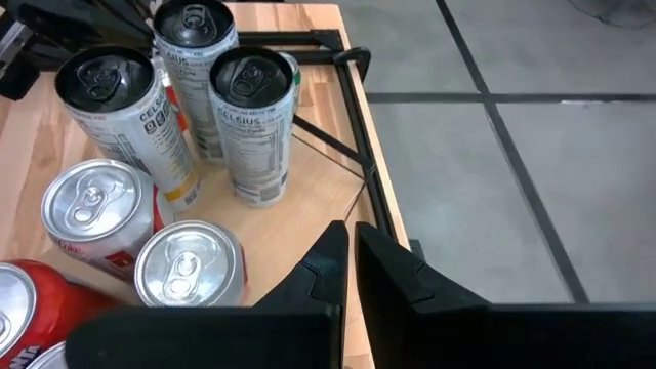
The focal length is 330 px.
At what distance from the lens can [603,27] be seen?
2.272 metres

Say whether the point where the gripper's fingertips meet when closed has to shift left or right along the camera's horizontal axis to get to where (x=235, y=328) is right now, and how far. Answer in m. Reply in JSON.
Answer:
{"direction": "left", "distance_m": 0.020}

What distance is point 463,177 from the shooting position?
5.071 ft

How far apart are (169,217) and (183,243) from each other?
5.1 cm

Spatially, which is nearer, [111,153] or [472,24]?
[111,153]

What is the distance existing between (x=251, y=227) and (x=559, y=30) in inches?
106.08

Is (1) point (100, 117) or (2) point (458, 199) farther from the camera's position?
(2) point (458, 199)

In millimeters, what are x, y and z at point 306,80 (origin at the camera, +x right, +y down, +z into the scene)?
(-34, -183, 608)

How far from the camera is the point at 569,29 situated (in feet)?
7.269

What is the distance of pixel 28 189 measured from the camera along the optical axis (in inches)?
17.96

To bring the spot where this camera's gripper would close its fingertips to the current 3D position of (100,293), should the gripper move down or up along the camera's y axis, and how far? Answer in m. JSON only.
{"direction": "down", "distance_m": 0.062}

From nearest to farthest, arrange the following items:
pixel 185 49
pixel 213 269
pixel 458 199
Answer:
pixel 213 269 < pixel 185 49 < pixel 458 199

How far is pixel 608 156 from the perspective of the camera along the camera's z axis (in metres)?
1.715

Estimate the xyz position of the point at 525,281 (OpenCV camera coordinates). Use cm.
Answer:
(81.3, 40.9, 134.5)

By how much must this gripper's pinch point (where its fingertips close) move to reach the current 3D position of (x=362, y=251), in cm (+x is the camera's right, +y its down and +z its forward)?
(0.0, 0.1, -1.6)

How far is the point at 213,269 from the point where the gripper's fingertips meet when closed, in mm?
111

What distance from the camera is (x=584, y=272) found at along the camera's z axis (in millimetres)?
1398

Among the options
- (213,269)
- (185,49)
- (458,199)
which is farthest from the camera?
(458,199)

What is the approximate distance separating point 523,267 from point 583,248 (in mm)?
329

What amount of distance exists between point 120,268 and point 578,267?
5.665 feet

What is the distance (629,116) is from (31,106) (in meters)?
2.600

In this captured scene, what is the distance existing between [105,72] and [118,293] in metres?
0.181

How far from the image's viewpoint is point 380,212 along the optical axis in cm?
49.9

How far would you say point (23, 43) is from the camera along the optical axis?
0.242 metres

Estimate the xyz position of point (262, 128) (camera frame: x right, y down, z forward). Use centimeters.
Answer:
(-4.1, -3.4, 21.9)

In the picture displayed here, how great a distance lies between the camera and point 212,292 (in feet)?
0.591

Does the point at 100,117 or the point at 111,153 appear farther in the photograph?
the point at 111,153
